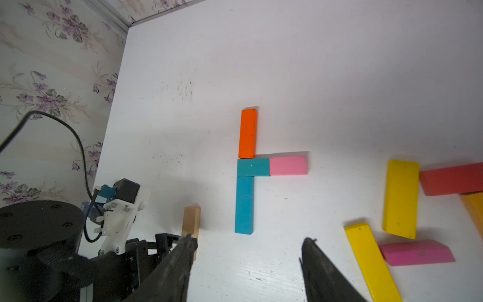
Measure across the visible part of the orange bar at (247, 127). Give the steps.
Real size ~ 8.7 cm
Edges: (246, 158), (249, 109)
Size in pixels = sqrt((249 - 246)**2 + (158 - 109)**2) = 49 px
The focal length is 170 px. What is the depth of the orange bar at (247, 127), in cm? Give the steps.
Depth = focal length * real size / size in pixels = 170 * 8.7 / 49 = 30.2 cm
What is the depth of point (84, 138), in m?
0.512
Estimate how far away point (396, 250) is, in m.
0.205
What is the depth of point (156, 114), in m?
0.425
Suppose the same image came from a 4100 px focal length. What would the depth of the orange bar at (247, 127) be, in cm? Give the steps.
Depth = focal length * real size / size in pixels = 4100 * 8.7 / 49 = 728.0 cm
